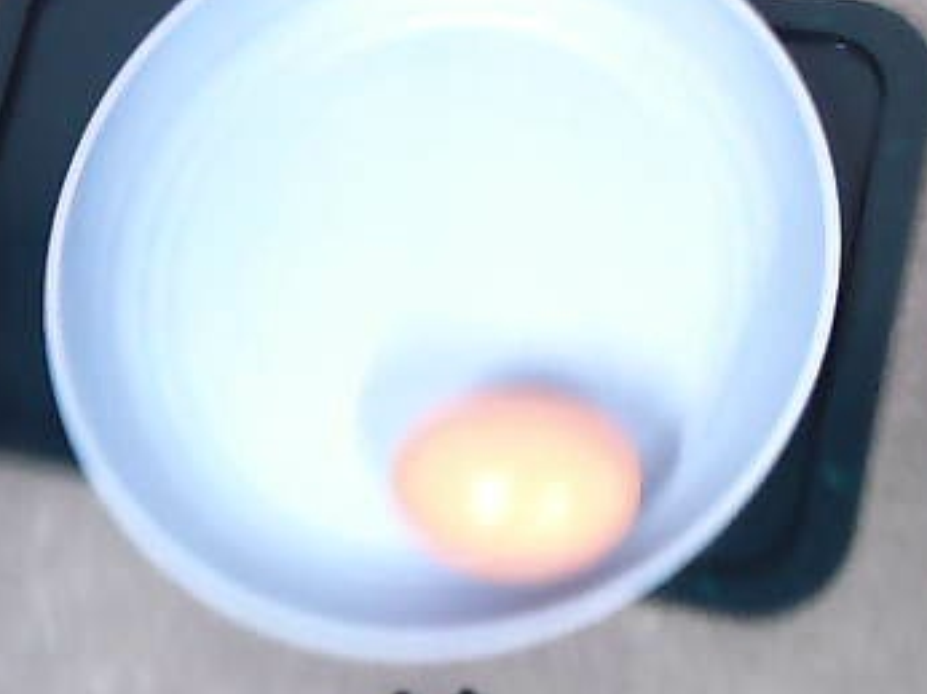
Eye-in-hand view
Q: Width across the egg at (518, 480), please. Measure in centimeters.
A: about 5.8cm
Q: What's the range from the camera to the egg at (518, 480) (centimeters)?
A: about 27.2cm
